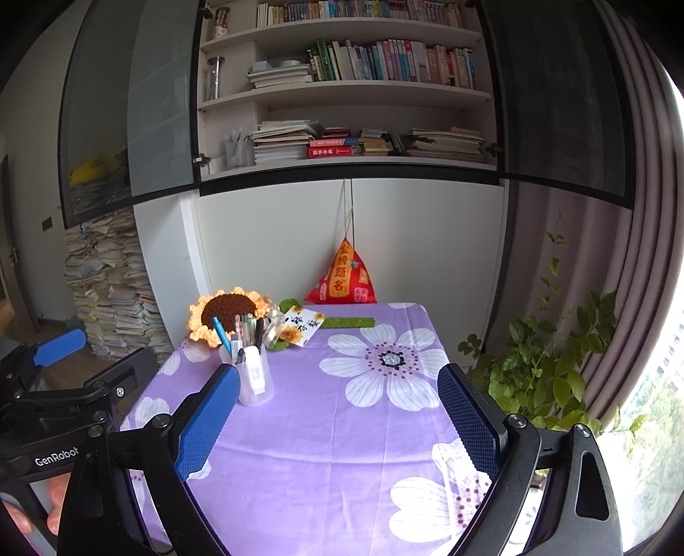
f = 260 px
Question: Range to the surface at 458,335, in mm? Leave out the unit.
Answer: 966

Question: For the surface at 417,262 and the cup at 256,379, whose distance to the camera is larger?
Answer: surface at 417,262

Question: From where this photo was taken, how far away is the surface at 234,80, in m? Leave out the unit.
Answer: 0.637

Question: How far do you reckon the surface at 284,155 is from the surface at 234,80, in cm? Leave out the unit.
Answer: 36.6

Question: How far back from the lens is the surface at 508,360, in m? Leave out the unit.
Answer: 0.506

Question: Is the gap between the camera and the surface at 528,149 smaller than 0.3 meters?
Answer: Nope.

